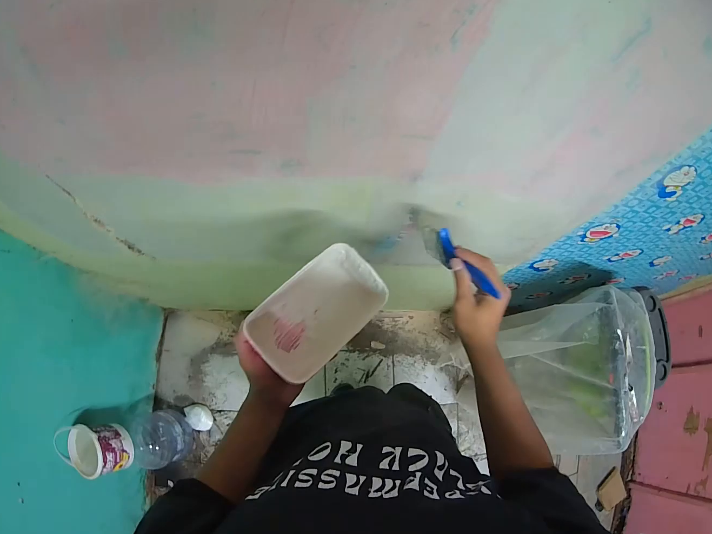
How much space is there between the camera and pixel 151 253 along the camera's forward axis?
727 mm

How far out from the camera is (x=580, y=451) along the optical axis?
63.5 centimetres

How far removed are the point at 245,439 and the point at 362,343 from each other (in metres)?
1.100

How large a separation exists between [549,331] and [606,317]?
0.170 meters

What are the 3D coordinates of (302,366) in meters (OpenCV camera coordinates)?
(-0.075, 0.138, 0.446)

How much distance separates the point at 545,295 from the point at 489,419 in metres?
0.986

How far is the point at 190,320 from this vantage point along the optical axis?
1493mm

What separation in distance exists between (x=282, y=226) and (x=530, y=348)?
0.724 metres

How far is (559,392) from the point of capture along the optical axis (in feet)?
2.662

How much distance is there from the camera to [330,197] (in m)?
0.549

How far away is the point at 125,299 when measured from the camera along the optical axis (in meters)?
0.971

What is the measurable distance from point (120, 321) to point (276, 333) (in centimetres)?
89.4

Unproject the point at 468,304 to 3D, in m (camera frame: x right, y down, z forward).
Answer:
(0.148, 0.047, 0.420)

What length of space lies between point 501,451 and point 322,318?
31.5 cm

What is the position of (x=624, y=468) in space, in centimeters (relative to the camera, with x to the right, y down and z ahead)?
(178.1, 122.7, 131.1)

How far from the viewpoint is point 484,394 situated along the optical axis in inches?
16.01

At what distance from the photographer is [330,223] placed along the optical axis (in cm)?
64.0

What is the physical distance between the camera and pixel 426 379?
1437mm
